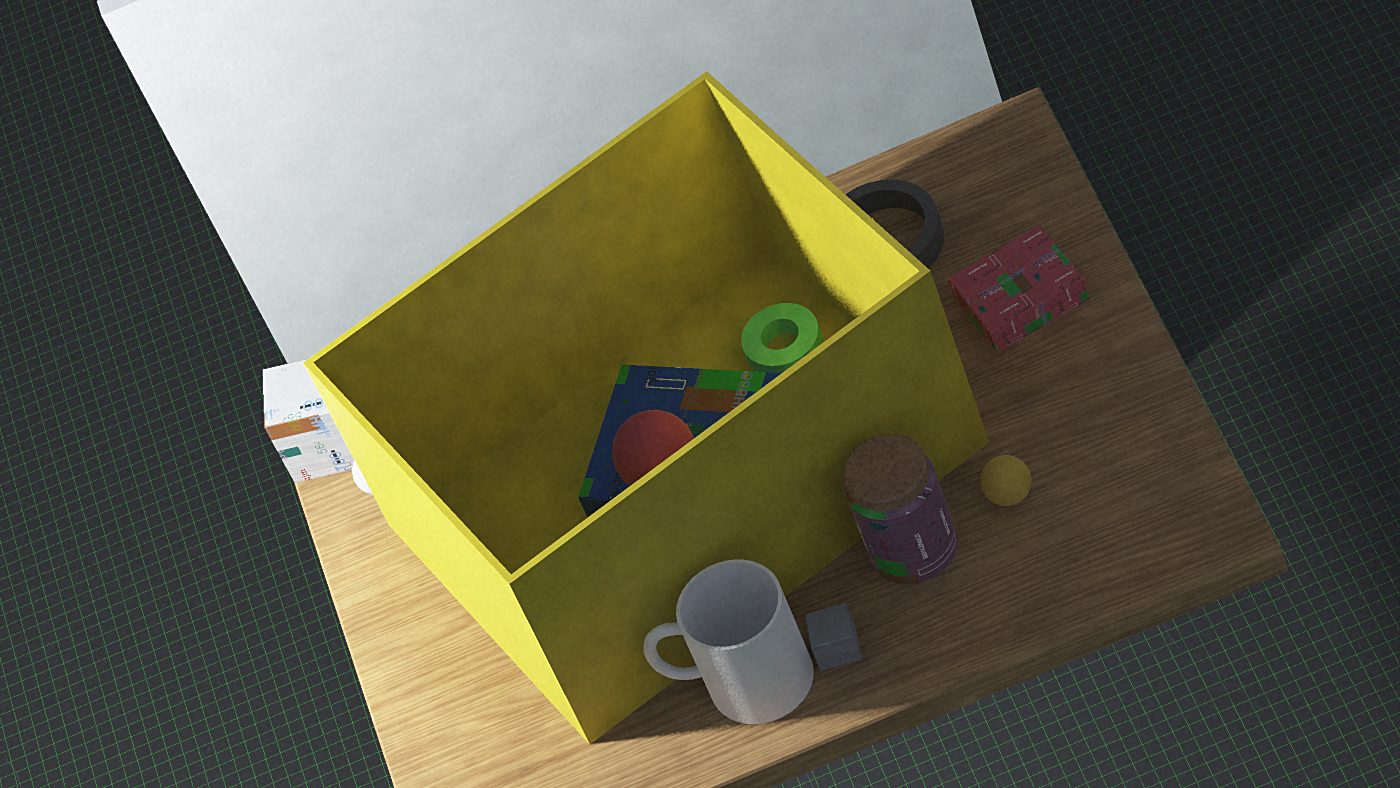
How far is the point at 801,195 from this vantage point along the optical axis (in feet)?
11.413

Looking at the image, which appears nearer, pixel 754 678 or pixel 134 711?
pixel 754 678

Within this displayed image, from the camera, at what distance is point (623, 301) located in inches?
141.73

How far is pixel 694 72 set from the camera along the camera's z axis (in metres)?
4.053

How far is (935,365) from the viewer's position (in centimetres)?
339.5

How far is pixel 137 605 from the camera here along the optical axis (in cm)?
482.2

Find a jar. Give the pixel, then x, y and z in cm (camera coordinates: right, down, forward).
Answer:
(900,509), at (15.3, 8.8, 335.2)

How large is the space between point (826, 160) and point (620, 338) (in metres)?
0.621

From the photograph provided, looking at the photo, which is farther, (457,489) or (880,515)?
(457,489)

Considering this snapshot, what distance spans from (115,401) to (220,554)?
28.2 centimetres

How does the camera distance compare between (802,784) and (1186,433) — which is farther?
(802,784)

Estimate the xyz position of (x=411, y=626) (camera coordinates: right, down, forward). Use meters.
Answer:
(-0.231, 0.186, 3.528)

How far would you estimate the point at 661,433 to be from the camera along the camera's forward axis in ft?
11.345

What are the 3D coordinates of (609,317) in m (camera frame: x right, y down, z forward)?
(-0.074, -0.063, 3.601)

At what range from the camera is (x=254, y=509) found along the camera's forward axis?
4.863 meters

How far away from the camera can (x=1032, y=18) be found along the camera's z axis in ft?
16.444

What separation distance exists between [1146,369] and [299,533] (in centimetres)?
155.8

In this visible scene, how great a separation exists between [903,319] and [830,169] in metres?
0.876
